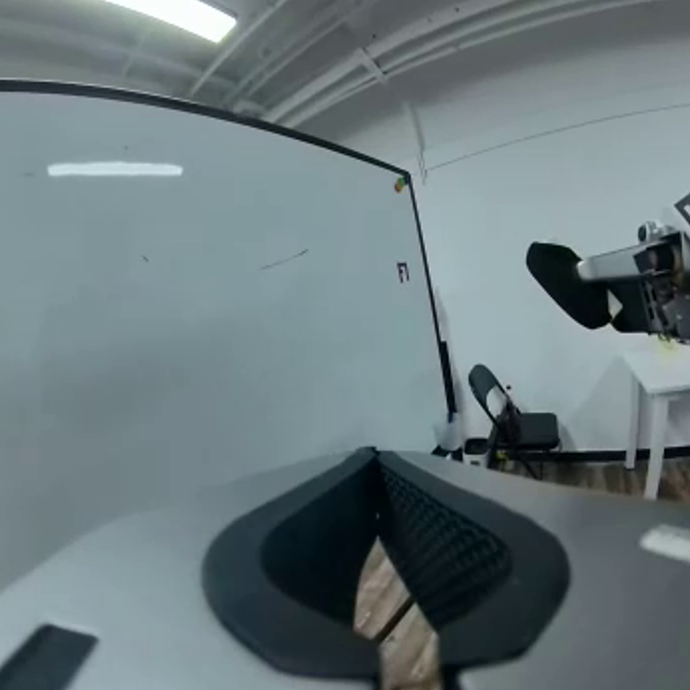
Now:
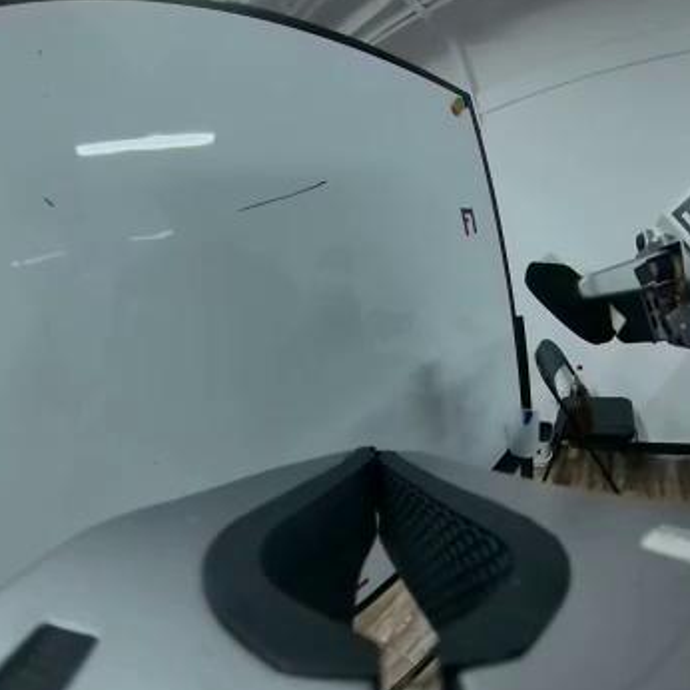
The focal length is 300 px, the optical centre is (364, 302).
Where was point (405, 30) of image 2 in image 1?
[365, 92]
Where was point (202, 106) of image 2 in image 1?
[234, 200]
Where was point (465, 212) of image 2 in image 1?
[400, 265]
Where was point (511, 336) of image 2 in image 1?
[437, 357]
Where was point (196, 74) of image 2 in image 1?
[230, 176]
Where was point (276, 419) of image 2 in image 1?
[275, 401]
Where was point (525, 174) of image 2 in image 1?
[462, 223]
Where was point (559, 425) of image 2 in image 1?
[492, 439]
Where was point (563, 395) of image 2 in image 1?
[495, 413]
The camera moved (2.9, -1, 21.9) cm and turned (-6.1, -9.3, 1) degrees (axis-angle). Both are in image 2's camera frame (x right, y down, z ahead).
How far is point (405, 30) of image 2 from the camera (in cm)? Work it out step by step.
Same point in image 1: (365, 92)
Lens distortion: too large to triangulate
Depth ≈ 181.2 cm
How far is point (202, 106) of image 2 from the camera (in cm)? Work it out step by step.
Same point in image 1: (234, 200)
Lens distortion: too large to triangulate
Depth ≈ 27.3 cm
